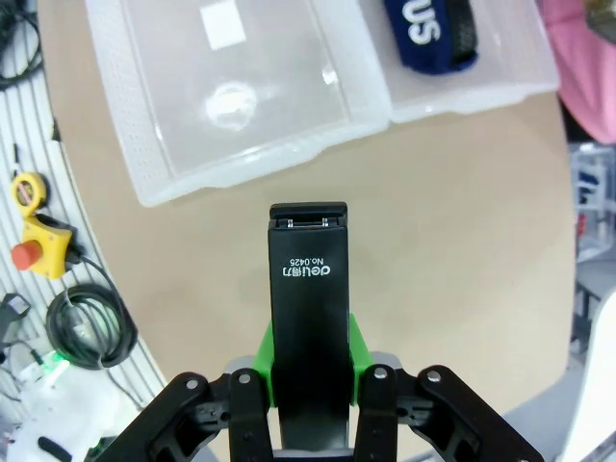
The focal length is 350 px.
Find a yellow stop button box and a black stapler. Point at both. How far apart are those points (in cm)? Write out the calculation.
Yellow stop button box: at (38, 236), depth ≈ 39.7 cm
Black stapler: at (308, 290), depth ≈ 11.1 cm
Gap across the image ≈ 38.6 cm
Depth gap = 39.7 - 11.1 = 28.6 cm
Distance = √(gap across the image² + depth gap²) = √(38.6² + 28.6²) = 48.0 cm
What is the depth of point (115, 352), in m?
0.477
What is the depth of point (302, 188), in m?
0.350
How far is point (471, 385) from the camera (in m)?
0.448
